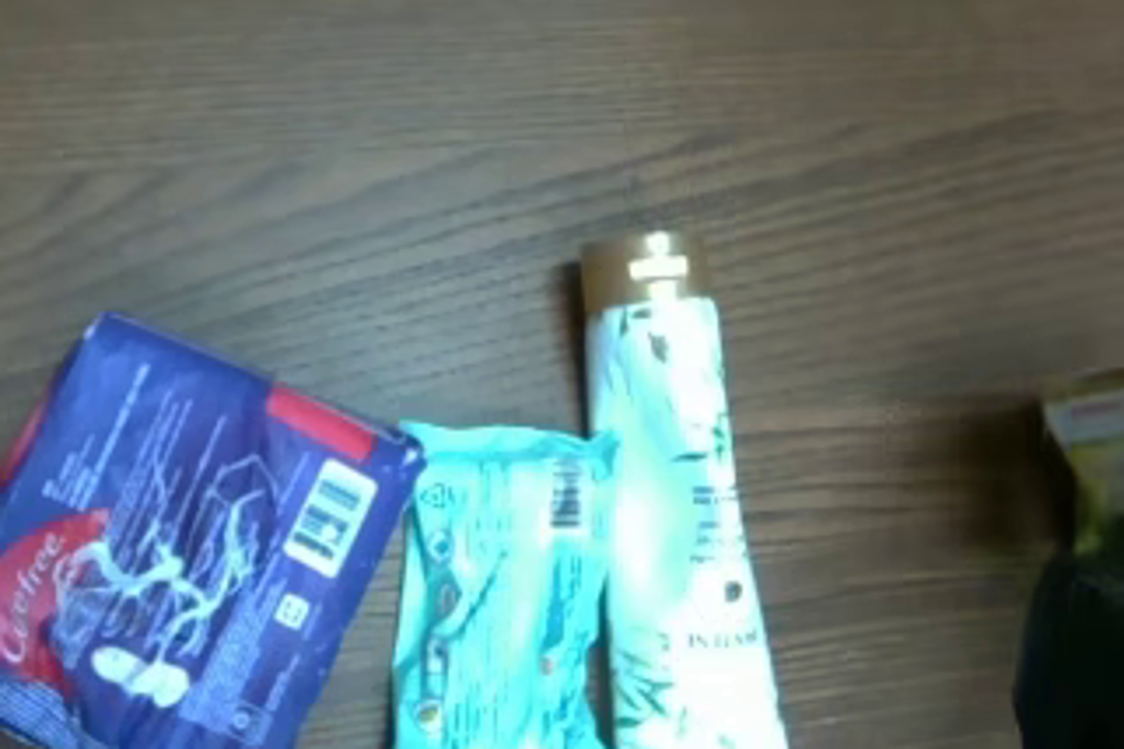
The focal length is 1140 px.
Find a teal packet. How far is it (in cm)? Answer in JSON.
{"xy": [495, 736], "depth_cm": 37.7}
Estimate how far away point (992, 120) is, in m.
0.520
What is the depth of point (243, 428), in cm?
36.2
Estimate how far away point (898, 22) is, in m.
0.527
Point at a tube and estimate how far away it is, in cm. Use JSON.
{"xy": [691, 652], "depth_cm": 38.9}
